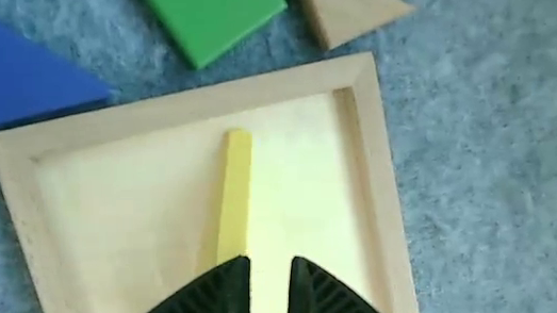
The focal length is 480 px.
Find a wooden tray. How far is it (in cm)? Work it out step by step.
Pixel: (110, 186)
Edge pixels: (41, 302), (402, 222)
Apparent span = √((402 − 41)² + (302 − 222)²) = 370 px
Real span ≈ 12.0 cm
Depth = focal length × real span ÷ apparent span = 480 × 12.0 ÷ 370 = 15.6 cm
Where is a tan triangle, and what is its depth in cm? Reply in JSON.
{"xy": [344, 5], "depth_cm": 15.3}
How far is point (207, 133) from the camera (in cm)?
15.7
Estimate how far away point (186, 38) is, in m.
0.145
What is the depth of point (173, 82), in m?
0.154
